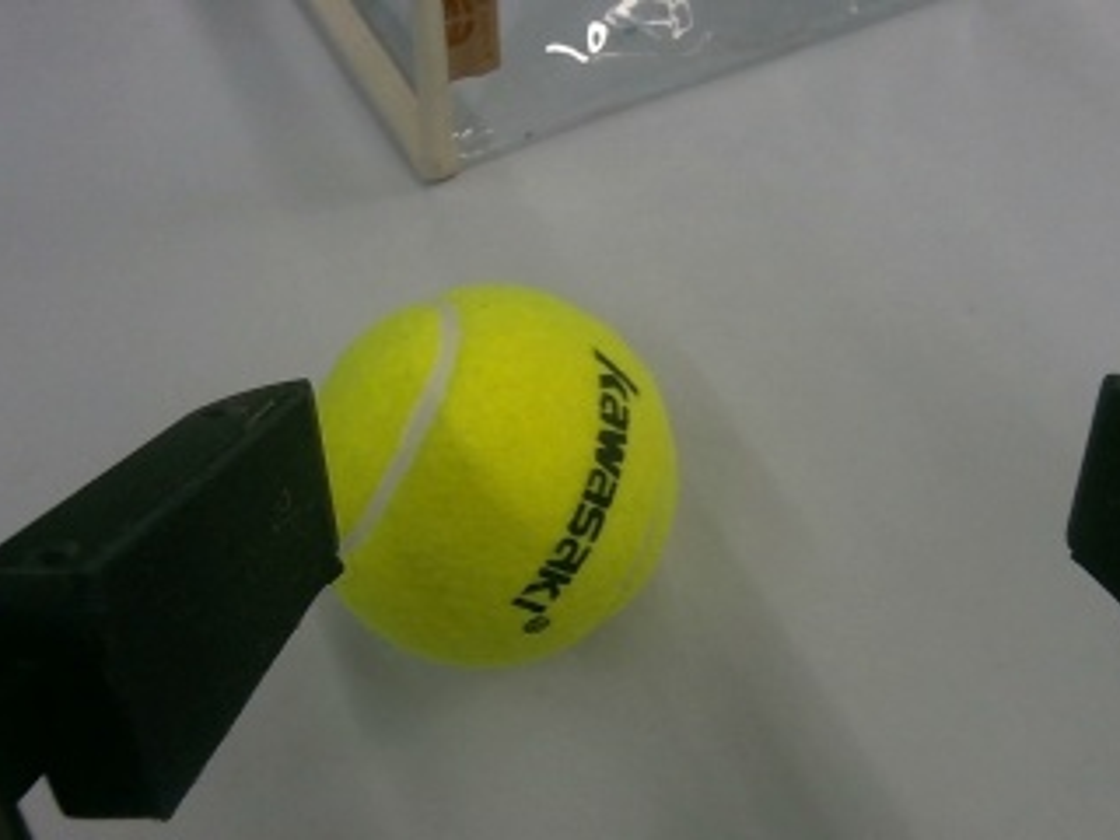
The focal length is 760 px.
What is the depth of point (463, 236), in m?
0.214
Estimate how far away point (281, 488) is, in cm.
7.8
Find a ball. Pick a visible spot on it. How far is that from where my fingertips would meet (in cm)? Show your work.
Where the fingertips would meet: at (706, 463), depth ≈ 11.2 cm
Ball: at (502, 474), depth ≈ 11.2 cm
Ahead = object depth − fingertip depth = 11.2 − 11.2 = 0.0 cm
Right of the fingertips ≈ -3.0 cm
Down from the fingertips ≈ 0.2 cm
Total distance = √(ahead² + right² + down²) = √(0.0² + (-3.0)² + 0.2²) = 3.0 cm
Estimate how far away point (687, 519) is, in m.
0.174
